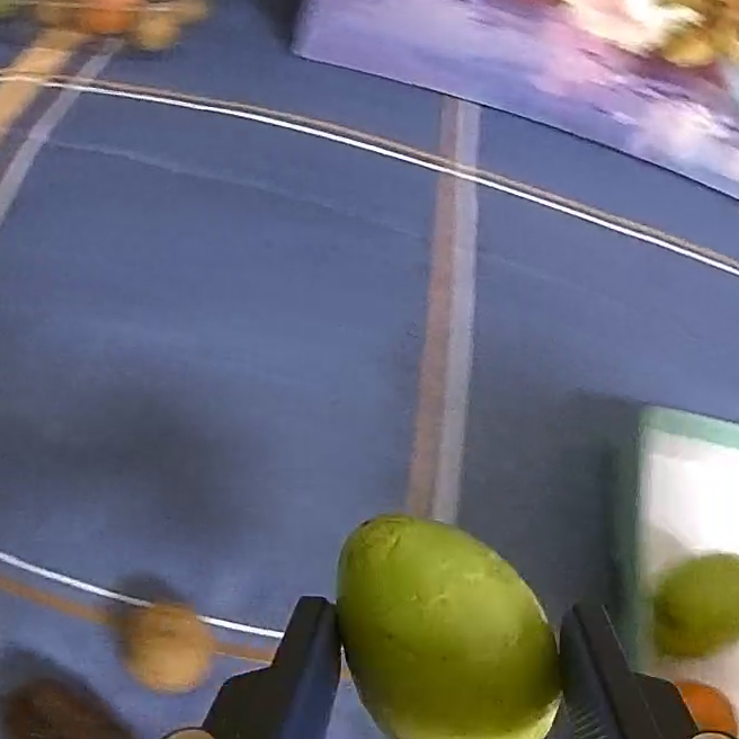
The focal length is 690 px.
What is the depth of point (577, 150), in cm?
36.4
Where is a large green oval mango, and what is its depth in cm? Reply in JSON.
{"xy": [445, 647], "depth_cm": 10.4}
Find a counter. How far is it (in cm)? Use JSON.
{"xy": [206, 273], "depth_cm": 25.1}
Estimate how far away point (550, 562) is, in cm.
24.5
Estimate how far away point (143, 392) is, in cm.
22.3
